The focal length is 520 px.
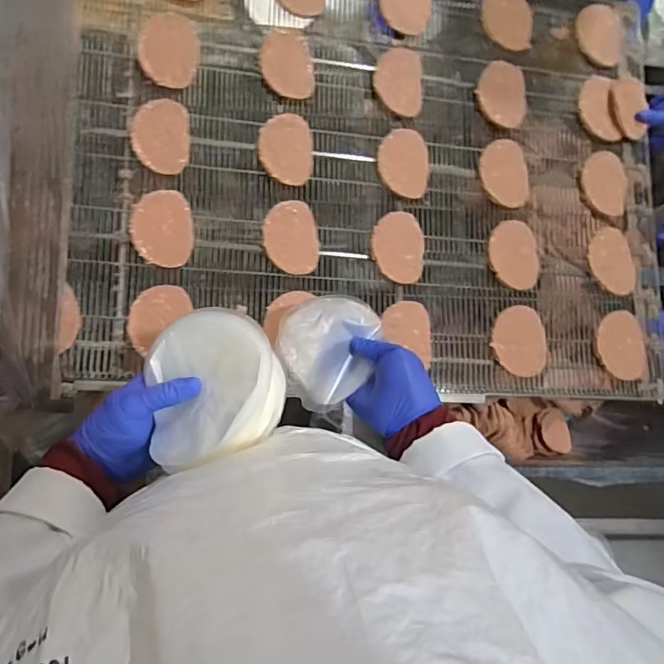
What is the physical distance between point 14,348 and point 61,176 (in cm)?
20.9

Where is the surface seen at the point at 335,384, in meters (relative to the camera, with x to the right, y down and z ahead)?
(0.002, 0.059, 0.555)

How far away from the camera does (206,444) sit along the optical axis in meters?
0.36

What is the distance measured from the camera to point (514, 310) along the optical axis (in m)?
0.70

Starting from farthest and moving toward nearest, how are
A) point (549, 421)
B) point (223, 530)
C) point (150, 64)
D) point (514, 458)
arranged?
point (549, 421) → point (514, 458) → point (150, 64) → point (223, 530)

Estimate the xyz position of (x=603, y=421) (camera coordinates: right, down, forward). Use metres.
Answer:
(0.561, 0.192, 1.105)

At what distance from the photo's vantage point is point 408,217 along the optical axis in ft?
2.25

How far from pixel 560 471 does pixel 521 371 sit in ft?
0.93

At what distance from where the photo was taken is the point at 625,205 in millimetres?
794

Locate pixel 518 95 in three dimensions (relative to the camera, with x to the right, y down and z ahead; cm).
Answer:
(25.3, -31.8, 76.9)

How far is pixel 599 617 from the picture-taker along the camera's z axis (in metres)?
0.20

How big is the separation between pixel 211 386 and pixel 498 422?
732 millimetres

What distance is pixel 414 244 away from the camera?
26.57 inches

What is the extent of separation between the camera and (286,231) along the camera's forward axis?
2.123 ft

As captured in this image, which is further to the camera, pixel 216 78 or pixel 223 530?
pixel 216 78

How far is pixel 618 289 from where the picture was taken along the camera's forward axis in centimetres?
75.4

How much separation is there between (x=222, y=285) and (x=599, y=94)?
2.020ft

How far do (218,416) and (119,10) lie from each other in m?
0.58

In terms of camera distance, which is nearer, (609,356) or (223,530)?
(223,530)

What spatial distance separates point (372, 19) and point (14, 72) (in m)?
0.52

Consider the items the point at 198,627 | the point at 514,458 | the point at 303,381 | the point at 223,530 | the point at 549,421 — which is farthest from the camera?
the point at 549,421

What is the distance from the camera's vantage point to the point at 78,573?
7.38 inches
